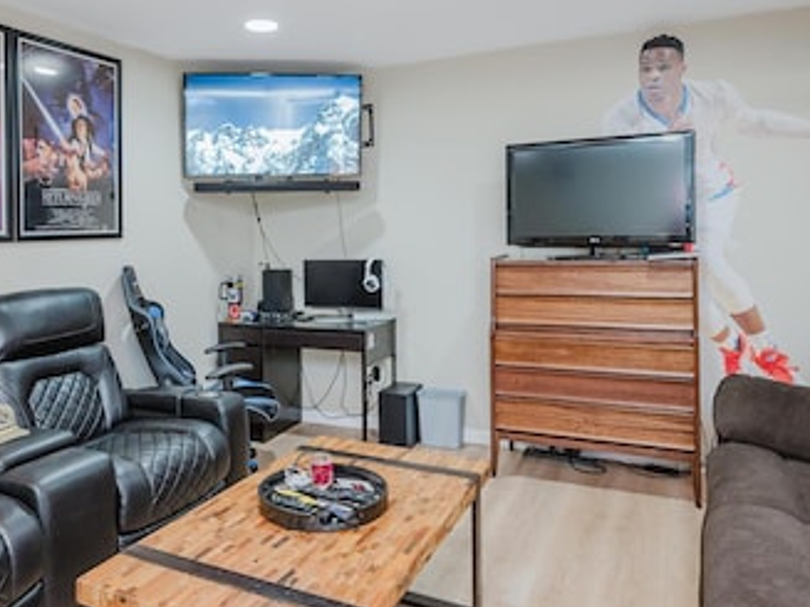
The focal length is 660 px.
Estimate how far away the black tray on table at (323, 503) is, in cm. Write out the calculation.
Opposite edges: (259, 502), (388, 494)
Actual size ≈ 38.9 cm
Size in pixels = √((388 − 259)² + (502 − 494)²) = 129 px
Depth = focal length × actual size / size in pixels = 660 × 38.9 / 129 = 199.0 cm
